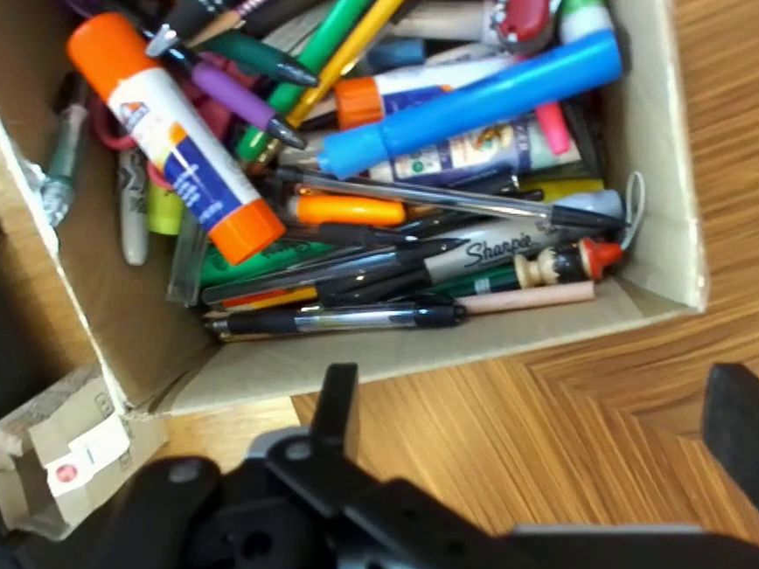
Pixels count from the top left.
The object referred to as the blue marker at <577, 66> is roughly 12.0 centimetres long.
A gripper closing on the blue marker at <577, 66> needs an opening of about 1.6 centimetres.
